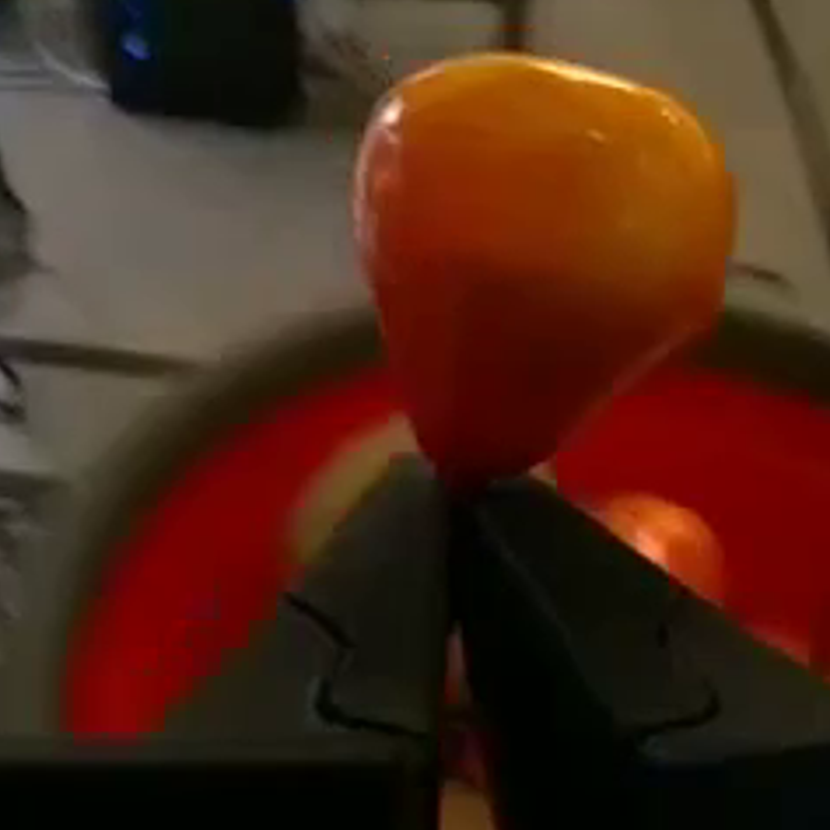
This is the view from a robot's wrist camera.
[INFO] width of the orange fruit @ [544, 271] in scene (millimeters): 30
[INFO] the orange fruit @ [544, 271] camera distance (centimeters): 8.9
